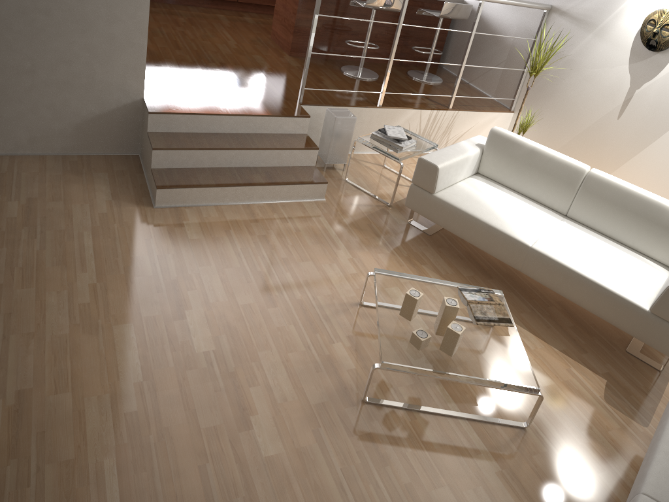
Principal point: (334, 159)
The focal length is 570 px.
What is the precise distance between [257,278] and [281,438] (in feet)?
3.38

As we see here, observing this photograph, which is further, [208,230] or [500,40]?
[500,40]

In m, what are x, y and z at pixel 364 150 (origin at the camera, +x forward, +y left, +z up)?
(5.12, -0.27, 0.08)

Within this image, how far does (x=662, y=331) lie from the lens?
3.04m

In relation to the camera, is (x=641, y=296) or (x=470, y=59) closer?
(x=641, y=296)

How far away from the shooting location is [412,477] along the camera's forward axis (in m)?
2.32

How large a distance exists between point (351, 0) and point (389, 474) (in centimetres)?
428

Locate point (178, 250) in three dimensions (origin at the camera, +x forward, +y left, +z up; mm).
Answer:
(3334, 912, -528)

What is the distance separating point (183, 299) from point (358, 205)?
1640 millimetres

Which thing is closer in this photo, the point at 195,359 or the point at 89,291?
the point at 195,359

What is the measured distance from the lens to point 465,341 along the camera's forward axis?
2.74 metres

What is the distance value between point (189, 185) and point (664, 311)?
284 cm

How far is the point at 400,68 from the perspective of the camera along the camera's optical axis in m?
6.22

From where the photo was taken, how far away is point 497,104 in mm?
5731

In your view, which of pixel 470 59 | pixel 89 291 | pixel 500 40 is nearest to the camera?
pixel 89 291

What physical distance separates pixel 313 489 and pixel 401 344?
72cm

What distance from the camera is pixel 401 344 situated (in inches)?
104

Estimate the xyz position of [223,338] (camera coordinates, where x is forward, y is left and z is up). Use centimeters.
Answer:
(278, 54, -87)

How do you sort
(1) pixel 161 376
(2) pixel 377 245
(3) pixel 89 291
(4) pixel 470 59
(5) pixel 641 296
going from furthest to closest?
(4) pixel 470 59
(2) pixel 377 245
(5) pixel 641 296
(3) pixel 89 291
(1) pixel 161 376

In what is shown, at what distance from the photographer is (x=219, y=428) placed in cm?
234

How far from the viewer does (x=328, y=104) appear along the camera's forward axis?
187 inches

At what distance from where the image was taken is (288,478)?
2.20 m

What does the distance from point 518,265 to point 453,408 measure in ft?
3.69
